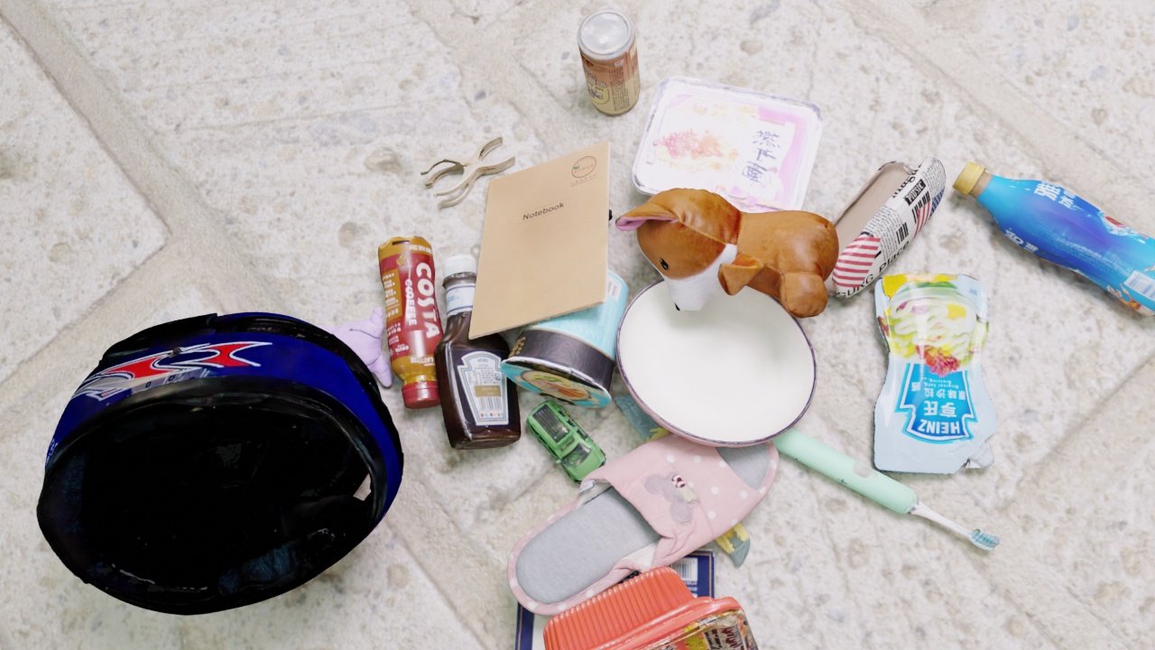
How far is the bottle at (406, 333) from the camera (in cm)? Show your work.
Edges: (404, 237), (421, 408)
Real size ≈ 17.7 cm
Size in pixels = √((421 - 404)² + (408 - 237)²) = 172 px
Focal length ≈ 830 px
Depth = focal length · real size / size in pixels = 830 · 17.7 / 172 = 85.4 cm
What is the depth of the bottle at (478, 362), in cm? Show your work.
Edges: (452, 256), (488, 448)
Real size ≈ 19.5 cm
Size in pixels = √((488 - 452)² + (448 - 256)²) = 195 px
Depth = focal length · real size / size in pixels = 830 · 19.5 / 195 = 83.0 cm
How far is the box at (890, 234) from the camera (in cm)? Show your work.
Edges: (937, 160), (828, 291)
Real size ≈ 16.5 cm
Size in pixels = √((937 - 828)² + (291 - 160)²) = 170 px
Depth = focal length · real size / size in pixels = 830 · 16.5 / 170 = 80.6 cm
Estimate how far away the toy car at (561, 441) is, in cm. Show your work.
Edges: (537, 406), (593, 470)
Real size ≈ 8.4 cm
Size in pixels = √((593 - 537)² + (470 - 406)²) = 85 px
Depth = focal length · real size / size in pixels = 830 · 8.4 / 85 = 82.0 cm
